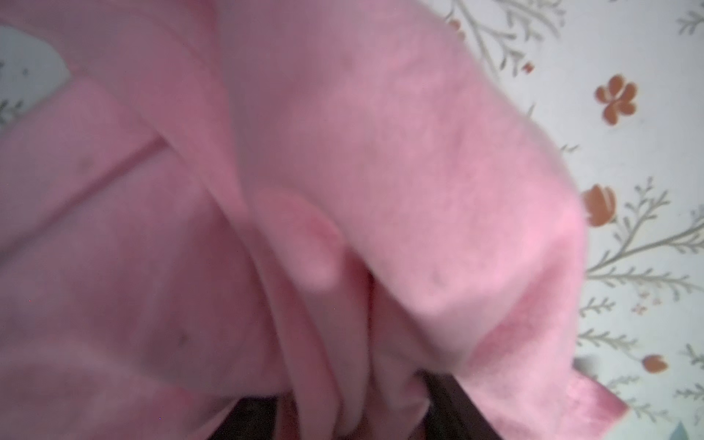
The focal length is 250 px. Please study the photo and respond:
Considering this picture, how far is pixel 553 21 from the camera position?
0.096 metres

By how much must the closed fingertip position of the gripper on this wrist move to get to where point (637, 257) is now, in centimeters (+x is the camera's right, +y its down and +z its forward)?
(11.5, -3.7, 0.5)

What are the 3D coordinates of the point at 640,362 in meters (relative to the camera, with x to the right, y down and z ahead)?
(0.118, 0.055, 0.101)

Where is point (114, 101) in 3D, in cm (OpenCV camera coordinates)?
(-7.5, -3.5, 7.8)

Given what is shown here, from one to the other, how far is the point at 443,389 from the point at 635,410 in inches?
3.92

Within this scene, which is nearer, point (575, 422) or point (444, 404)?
point (444, 404)

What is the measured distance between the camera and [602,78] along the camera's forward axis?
3.80 inches

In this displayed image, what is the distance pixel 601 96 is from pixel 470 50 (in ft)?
0.178

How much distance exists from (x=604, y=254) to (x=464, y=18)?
104 mm

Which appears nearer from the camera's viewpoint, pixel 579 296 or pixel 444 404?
pixel 444 404

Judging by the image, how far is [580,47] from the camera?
0.096 meters

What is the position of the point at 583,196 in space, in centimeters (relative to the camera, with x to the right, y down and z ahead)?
(9.3, -0.8, 9.8)

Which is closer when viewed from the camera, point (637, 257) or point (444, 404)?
point (444, 404)

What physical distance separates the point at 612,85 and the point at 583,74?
0.039 ft

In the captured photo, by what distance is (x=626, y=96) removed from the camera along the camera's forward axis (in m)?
0.097

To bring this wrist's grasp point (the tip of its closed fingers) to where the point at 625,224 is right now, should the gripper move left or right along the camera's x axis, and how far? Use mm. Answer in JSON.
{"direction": "right", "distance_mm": 110}

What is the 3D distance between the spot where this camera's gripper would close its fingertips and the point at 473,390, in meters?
0.045

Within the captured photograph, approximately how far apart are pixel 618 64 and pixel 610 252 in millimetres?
69

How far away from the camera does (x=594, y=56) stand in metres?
0.096

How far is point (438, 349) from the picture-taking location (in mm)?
81

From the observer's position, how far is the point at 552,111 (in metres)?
0.097

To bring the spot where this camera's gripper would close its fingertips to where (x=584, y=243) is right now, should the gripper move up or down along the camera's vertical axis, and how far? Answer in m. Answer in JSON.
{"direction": "up", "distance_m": 0.042}

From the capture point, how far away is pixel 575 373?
0.100 meters

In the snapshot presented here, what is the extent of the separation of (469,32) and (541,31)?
2.8 cm

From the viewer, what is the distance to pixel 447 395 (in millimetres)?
69
